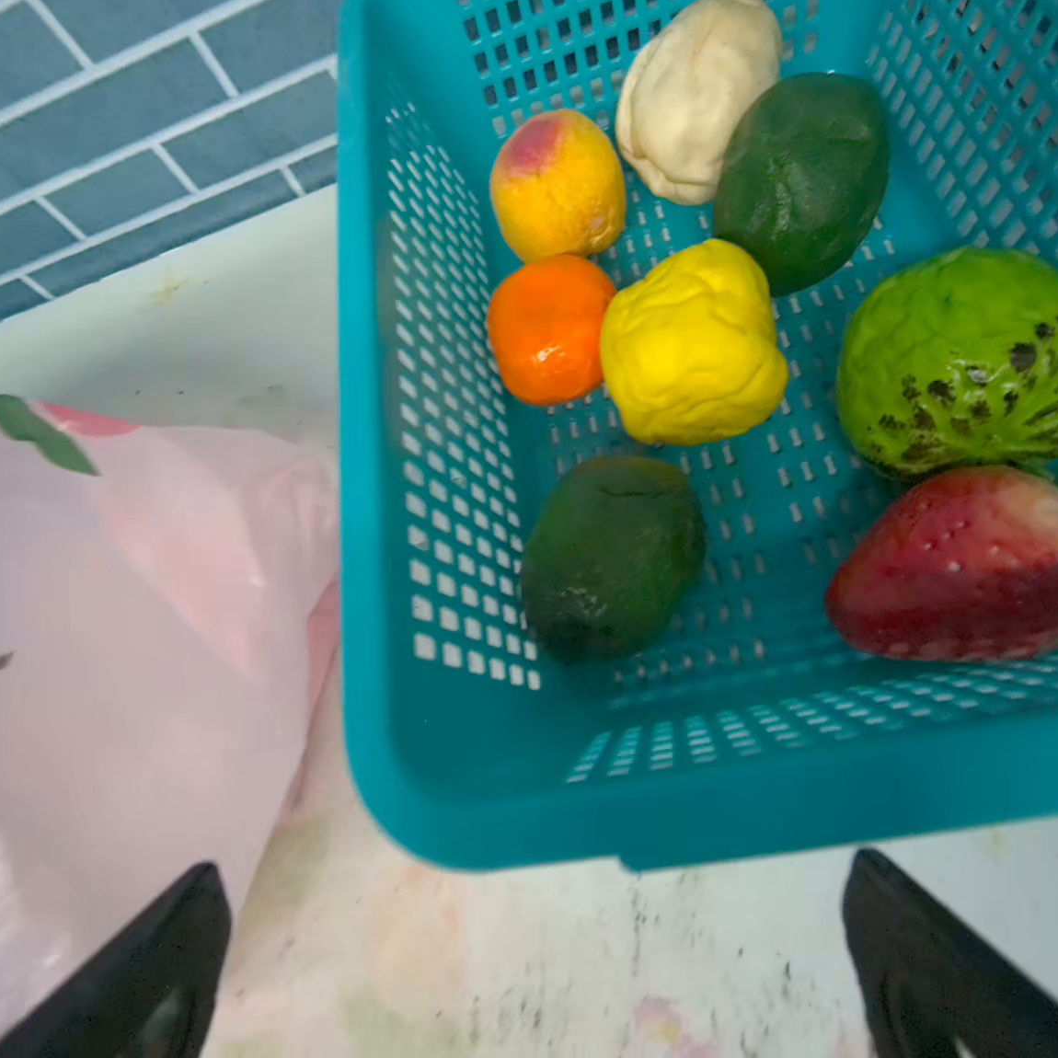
the teal basket camera distance: 12.2 centimeters
the fruit camera distance: 21.5 centimeters
the fruit grip opening: 6.1 centimeters
